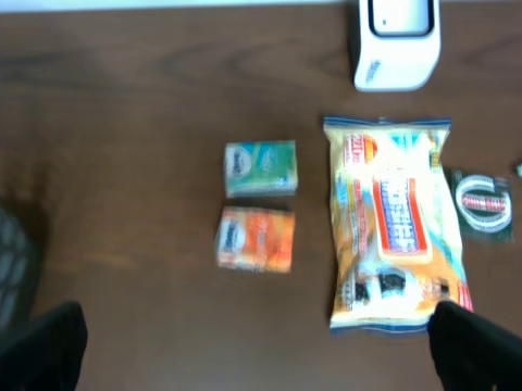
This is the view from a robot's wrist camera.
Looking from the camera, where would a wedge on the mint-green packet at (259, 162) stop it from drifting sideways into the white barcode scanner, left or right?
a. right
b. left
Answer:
a
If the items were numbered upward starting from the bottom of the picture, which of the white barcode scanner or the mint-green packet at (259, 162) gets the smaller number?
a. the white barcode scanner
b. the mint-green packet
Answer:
b
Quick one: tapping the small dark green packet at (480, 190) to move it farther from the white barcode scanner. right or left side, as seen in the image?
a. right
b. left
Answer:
b
